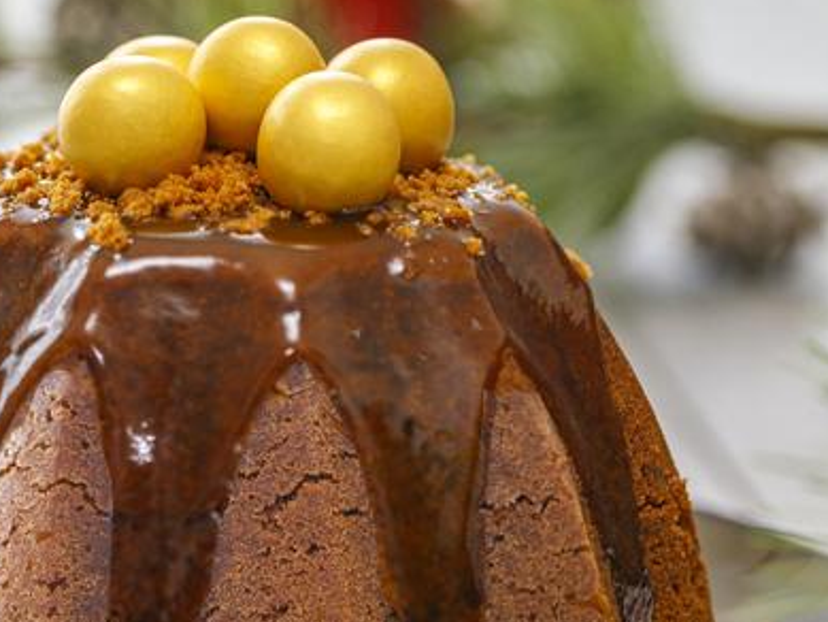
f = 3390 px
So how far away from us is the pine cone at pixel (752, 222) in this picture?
98.7 cm
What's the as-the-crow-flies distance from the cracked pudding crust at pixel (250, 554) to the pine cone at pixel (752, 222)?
49.6 cm
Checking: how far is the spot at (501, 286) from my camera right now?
54.3 cm
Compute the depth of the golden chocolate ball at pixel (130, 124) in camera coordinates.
54.3 cm
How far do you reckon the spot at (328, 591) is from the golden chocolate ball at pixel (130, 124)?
8.2 cm
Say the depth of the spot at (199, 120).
54.9 cm
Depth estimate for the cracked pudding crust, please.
52.5 cm
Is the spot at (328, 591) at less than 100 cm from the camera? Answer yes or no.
Yes
